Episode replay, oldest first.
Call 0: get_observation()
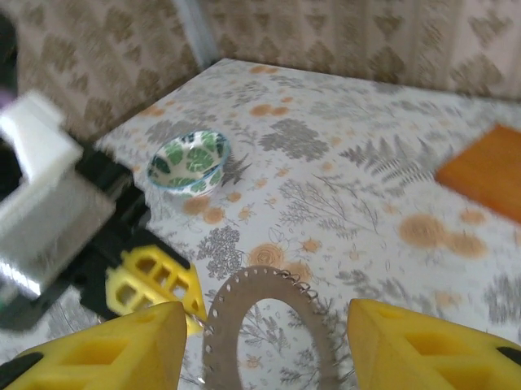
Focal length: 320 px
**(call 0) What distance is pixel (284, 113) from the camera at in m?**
Roughly 0.568 m

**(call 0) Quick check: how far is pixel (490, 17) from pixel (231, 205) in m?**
Roughly 0.424 m

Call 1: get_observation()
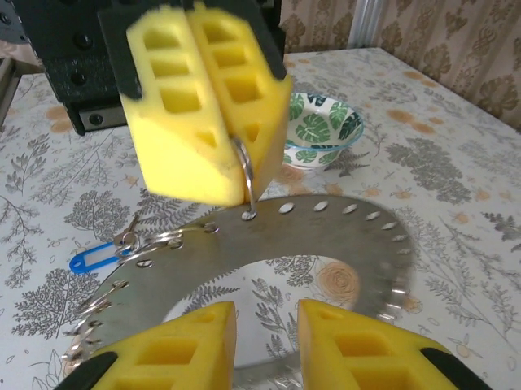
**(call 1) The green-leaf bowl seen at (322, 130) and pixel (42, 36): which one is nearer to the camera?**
Pixel (42, 36)

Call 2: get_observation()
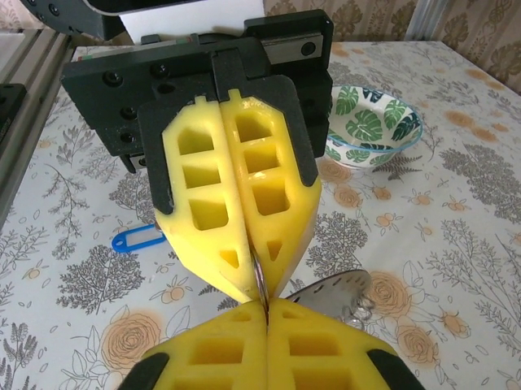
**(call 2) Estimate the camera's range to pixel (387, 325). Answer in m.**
Roughly 0.239 m

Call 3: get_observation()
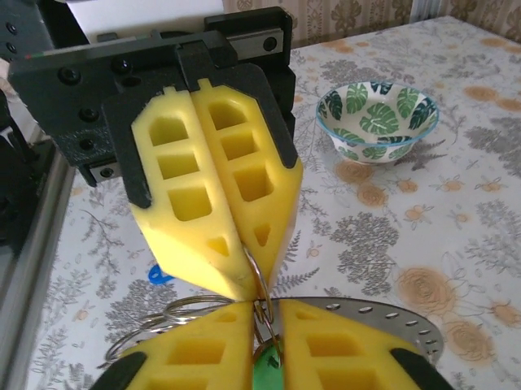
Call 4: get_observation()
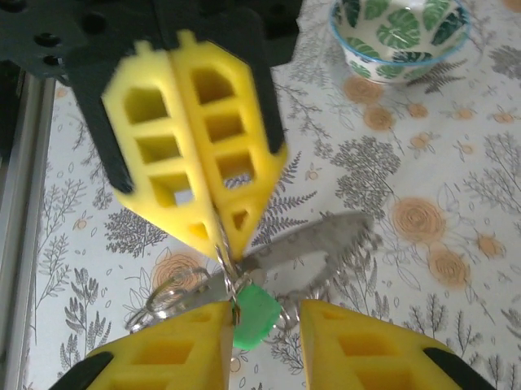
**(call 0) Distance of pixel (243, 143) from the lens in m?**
Roughly 0.534 m

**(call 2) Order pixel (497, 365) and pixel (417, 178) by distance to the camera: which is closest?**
Pixel (497, 365)

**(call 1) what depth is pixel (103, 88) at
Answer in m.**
Roughly 0.130 m

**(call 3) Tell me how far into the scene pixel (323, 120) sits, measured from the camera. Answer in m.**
Roughly 0.345 m

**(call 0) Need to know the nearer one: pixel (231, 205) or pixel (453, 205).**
Pixel (453, 205)

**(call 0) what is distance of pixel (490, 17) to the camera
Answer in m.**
Roughly 0.414 m

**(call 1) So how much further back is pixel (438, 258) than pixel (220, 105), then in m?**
Roughly 0.205 m

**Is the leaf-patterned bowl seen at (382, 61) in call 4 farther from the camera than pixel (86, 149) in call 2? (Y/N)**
N

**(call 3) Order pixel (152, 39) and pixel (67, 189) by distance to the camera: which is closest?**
Pixel (152, 39)

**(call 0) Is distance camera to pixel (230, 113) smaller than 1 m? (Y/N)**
Y

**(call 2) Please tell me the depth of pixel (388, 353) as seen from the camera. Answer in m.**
Roughly 0.061 m

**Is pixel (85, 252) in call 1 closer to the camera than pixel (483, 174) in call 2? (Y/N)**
Y

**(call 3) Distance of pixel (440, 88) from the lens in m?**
Roughly 0.446 m

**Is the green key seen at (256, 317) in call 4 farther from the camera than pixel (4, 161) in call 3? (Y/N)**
N

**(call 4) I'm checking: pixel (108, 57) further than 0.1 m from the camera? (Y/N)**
N

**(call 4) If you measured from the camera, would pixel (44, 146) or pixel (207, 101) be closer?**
Pixel (207, 101)

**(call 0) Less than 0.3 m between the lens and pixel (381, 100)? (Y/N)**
N

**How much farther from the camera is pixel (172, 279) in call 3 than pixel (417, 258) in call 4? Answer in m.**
0.038 m

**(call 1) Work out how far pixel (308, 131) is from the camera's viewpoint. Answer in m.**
Roughly 0.410 m

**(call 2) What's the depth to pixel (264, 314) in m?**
Roughly 0.080 m

